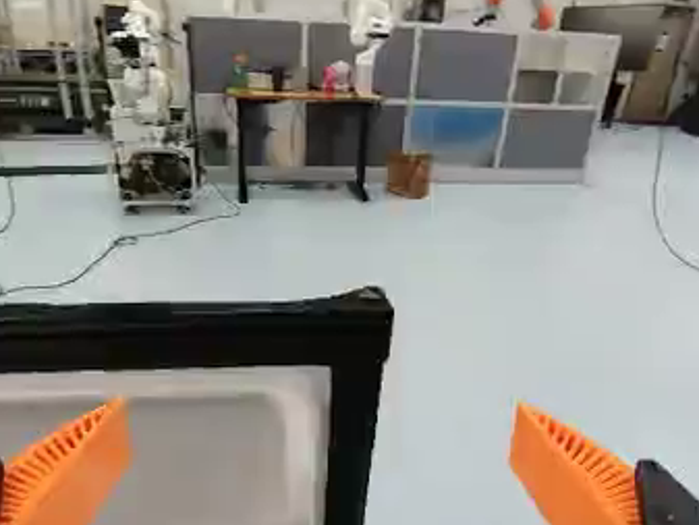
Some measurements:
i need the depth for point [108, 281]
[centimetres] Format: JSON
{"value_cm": 225}
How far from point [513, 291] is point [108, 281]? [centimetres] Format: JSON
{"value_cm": 190}
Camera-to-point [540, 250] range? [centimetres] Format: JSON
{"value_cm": 295}
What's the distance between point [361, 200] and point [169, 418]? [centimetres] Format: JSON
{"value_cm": 358}
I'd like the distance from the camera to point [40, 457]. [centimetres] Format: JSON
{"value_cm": 14}
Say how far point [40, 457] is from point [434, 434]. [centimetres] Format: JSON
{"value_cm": 138}
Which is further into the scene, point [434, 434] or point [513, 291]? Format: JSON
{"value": "point [513, 291]"}
